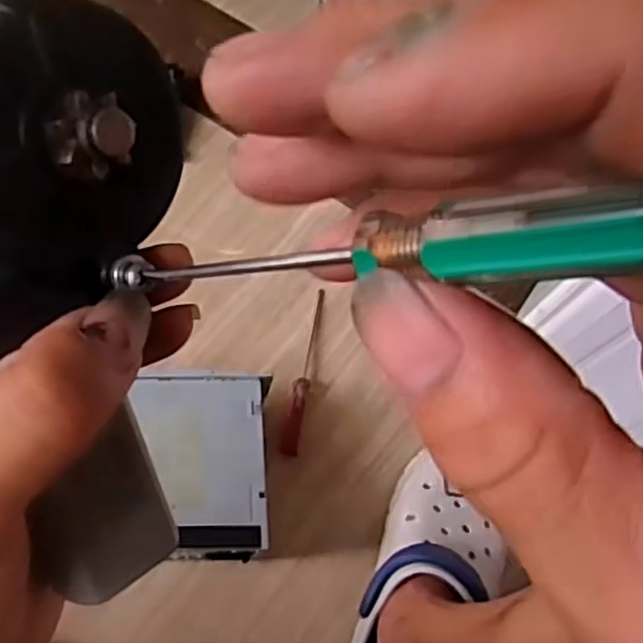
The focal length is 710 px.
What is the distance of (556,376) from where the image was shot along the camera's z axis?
0.110 m

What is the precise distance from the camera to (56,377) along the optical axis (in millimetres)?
132

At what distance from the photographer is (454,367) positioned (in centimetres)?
11.0

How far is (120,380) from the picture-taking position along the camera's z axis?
15.0cm

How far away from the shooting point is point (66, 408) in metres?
0.132

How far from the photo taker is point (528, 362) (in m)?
0.109

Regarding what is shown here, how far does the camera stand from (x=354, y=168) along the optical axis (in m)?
0.123
